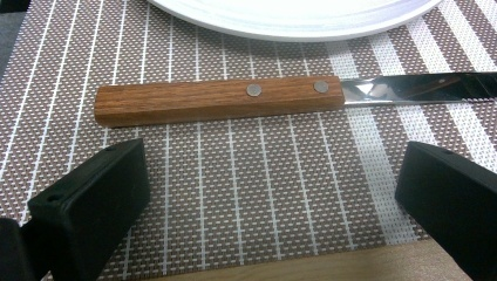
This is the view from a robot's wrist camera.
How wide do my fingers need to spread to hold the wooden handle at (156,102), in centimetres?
Roughly 1.5 cm.

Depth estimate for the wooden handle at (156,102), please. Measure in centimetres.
Its depth is about 9.7 cm.

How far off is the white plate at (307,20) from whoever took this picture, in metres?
The camera is 0.107 m from the white plate at (307,20).

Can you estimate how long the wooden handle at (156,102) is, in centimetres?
Somewhere around 9.6 cm.

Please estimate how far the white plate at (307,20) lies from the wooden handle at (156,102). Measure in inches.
It comes to 2.8 in.

